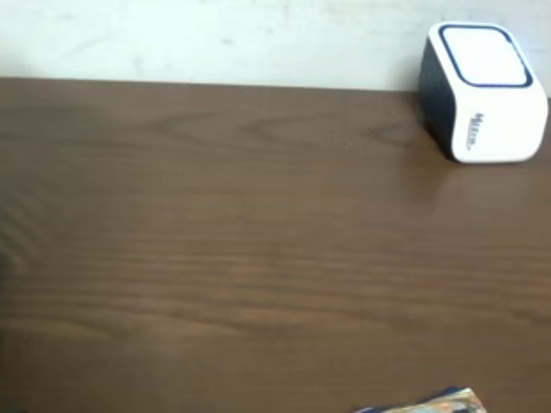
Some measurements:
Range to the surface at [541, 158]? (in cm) I'd estimate 51.8 centimetres.
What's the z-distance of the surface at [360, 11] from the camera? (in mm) Somewhere near 564 millimetres.
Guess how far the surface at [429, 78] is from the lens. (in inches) Somewhere near 20.7 inches.
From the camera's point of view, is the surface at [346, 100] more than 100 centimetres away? nope
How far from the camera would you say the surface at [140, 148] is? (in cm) It's roughly 47.6 centimetres from the lens.
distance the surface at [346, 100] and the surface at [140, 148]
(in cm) About 22.0 centimetres apart.
